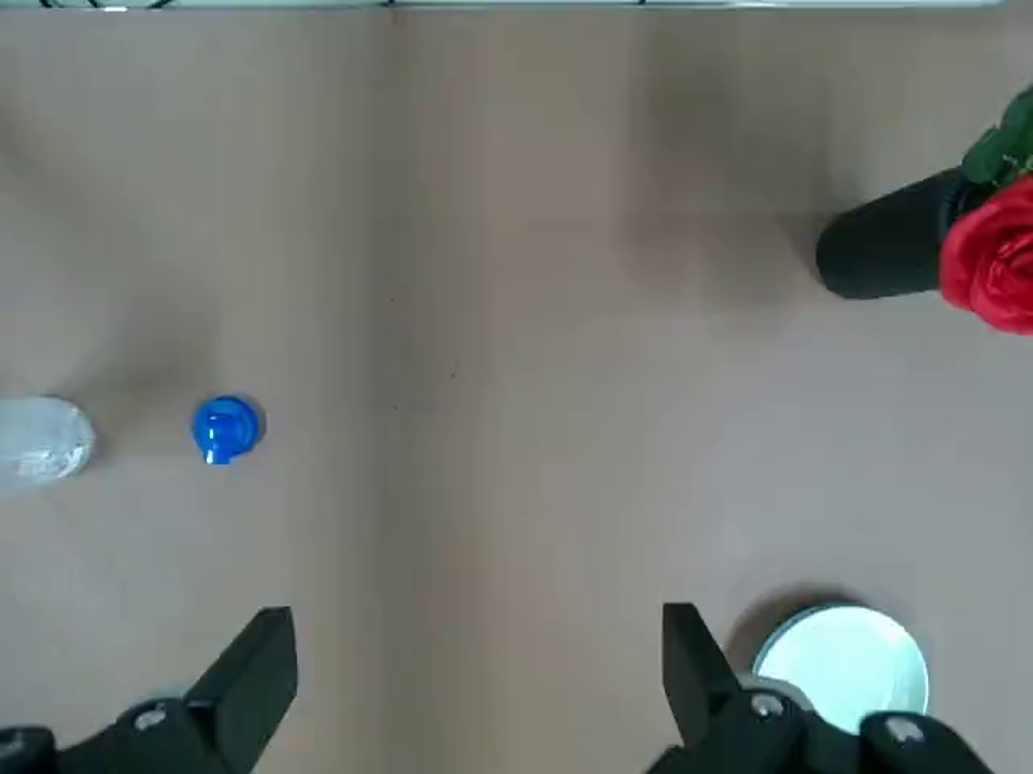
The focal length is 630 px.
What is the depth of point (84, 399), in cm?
64.2
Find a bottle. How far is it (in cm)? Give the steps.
Location: (49, 436)
Opposite edges: (47, 397), (47, 482)
Apparent size = 482 − 397 = 85 px
Real size ≈ 8.5 cm
Depth = focal length × real size ÷ apparent size = 630 × 8.5 ÷ 85 = 63.0 cm
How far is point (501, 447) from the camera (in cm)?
66.2
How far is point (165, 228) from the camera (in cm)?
63.8
